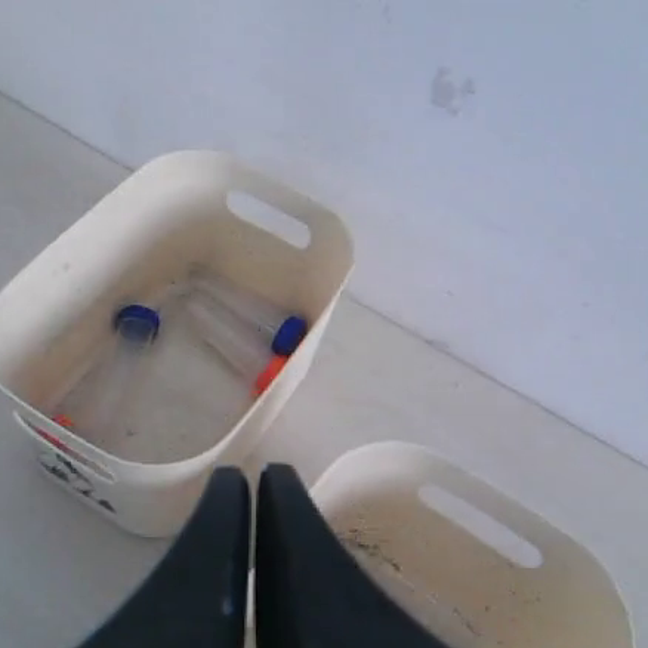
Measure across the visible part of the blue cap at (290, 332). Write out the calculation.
Actual size ≈ 4.0 cm
Endpoints: (276, 354), (301, 317)
Apparent size = √((301 - 276)² + (354 - 317)²) = 45 px
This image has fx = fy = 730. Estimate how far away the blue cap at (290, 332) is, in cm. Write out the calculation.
Distance from the camera = focal length × actual size / apparent size = 730 × 4.0 / 45 = 64.9 cm
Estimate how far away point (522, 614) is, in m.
0.468
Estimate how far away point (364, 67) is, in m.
0.499
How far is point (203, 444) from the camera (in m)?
0.567
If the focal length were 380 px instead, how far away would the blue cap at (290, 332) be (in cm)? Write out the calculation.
Distance from the camera = focal length × actual size / apparent size = 380 × 4.0 / 45 = 33.8 cm
